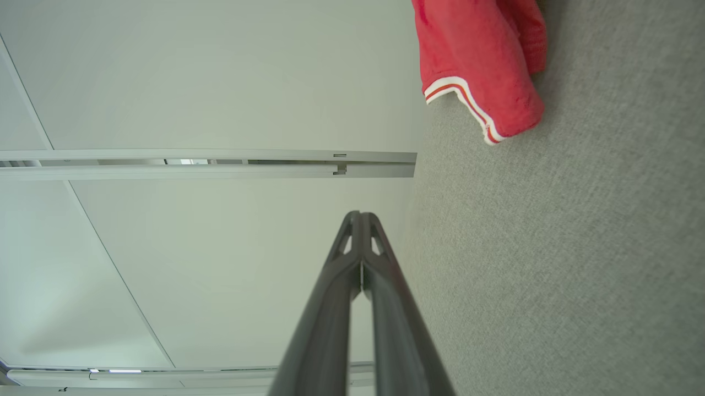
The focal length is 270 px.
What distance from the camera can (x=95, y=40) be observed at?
47.8 centimetres

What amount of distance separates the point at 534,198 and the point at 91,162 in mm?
821

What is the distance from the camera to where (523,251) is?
176mm

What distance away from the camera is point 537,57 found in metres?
0.15

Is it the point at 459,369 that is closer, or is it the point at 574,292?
the point at 574,292

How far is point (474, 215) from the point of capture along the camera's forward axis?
0.763 ft

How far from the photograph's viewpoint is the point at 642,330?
0.11 meters

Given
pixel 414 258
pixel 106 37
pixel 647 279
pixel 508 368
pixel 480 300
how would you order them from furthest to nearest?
pixel 106 37, pixel 414 258, pixel 480 300, pixel 508 368, pixel 647 279

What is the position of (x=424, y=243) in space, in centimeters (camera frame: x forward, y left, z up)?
(35.9, -9.5, -6.1)

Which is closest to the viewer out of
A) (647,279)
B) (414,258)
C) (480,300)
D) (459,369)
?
(647,279)

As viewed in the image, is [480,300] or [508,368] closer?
[508,368]

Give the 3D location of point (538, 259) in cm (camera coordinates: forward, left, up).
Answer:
(16.4, -11.4, -3.8)

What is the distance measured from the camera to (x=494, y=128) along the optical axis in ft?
0.55

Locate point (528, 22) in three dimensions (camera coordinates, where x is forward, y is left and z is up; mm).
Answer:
(138, -92, 92)

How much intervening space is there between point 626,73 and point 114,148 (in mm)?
797

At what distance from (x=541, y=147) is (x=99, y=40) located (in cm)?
71.7

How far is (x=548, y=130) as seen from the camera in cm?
15.4

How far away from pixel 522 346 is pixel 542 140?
13.5 cm

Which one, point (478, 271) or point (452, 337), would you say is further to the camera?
point (452, 337)

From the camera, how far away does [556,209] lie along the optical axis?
0.494 ft

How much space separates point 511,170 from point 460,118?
0.302 ft

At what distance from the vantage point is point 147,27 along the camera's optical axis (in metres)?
0.48

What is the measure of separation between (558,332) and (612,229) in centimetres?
6.9
